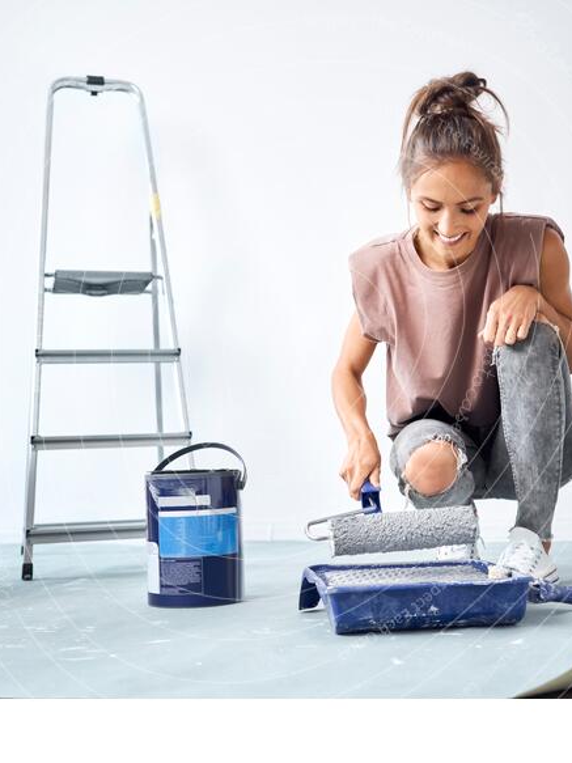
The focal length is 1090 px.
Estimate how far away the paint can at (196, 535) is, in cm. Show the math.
Endpoints: (196, 443), (196, 606)
True span: about 19.9 cm
Span in pixels = 606 - 443 = 163 px
Depth = focal length * true span / span in pixels = 1090 * 19.9 / 163 = 133.1 cm
